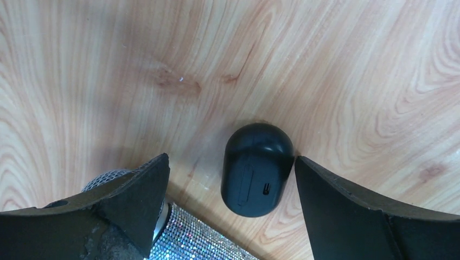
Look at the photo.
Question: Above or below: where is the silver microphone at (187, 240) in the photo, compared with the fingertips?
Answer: Below

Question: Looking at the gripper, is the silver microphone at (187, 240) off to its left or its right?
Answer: Left

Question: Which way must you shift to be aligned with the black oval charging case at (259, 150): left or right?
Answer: Right

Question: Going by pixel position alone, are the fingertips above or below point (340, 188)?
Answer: Above

